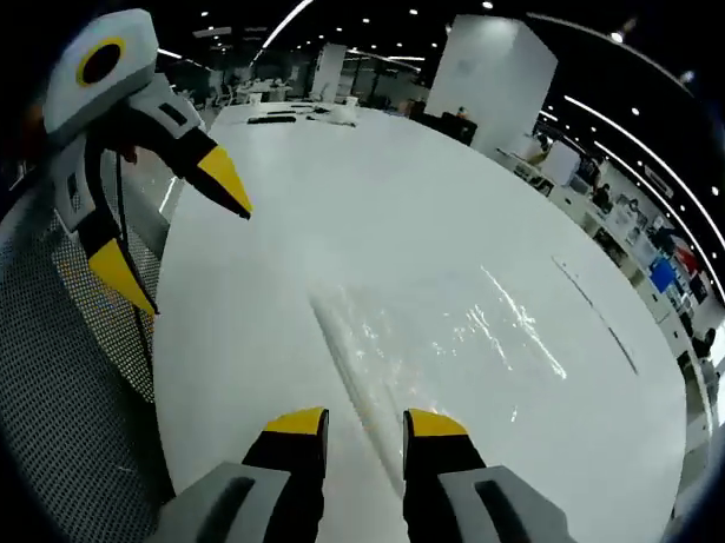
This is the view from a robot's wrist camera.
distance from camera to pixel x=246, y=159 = 40 cm
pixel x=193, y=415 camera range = 11 cm
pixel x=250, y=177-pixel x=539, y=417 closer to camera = pixel x=539, y=417
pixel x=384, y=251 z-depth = 27 cm
